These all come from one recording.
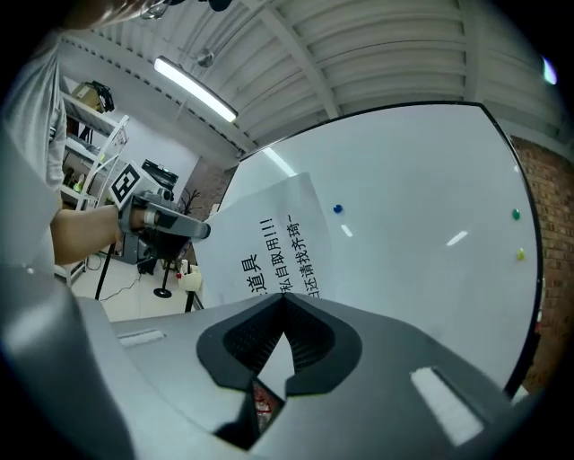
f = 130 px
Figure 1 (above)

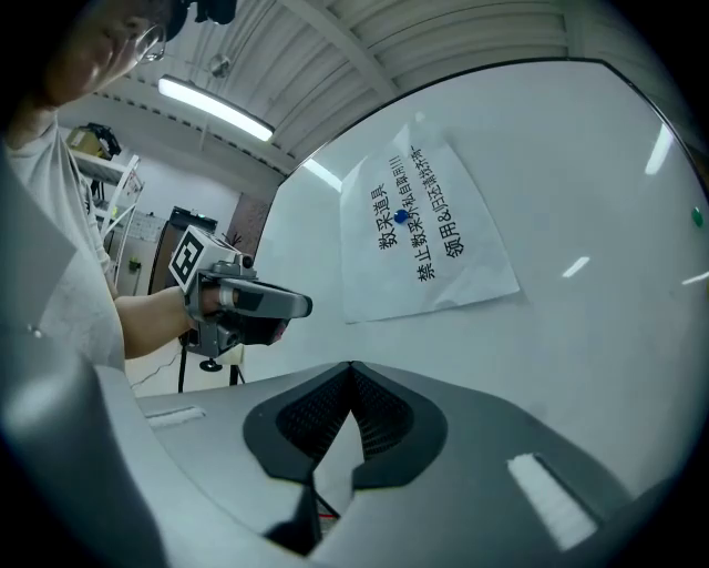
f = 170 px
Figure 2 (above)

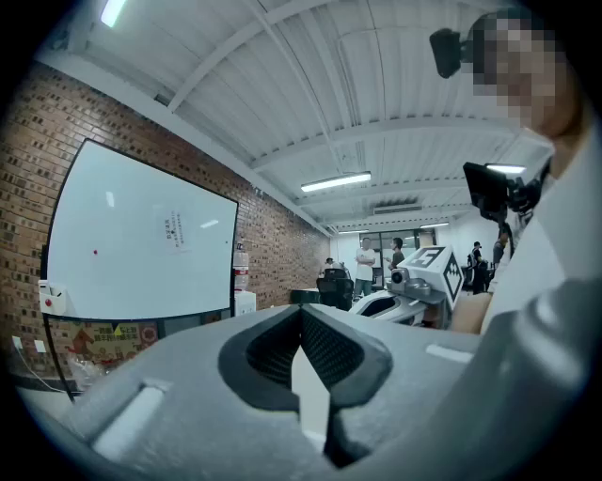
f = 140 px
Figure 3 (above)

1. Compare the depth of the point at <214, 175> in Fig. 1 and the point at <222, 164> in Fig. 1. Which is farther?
The point at <214, 175> in Fig. 1
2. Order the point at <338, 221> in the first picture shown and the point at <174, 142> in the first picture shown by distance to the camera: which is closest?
The point at <338, 221> in the first picture shown
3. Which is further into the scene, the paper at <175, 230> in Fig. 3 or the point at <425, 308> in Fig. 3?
The paper at <175, 230> in Fig. 3
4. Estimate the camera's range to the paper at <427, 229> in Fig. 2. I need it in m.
0.18 m
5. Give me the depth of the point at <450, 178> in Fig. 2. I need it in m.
0.17 m
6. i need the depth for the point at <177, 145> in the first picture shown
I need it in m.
3.47 m
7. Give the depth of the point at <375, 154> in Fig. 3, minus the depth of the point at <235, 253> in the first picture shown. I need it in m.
1.81 m
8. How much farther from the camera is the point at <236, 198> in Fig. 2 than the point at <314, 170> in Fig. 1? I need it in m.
3.59 m
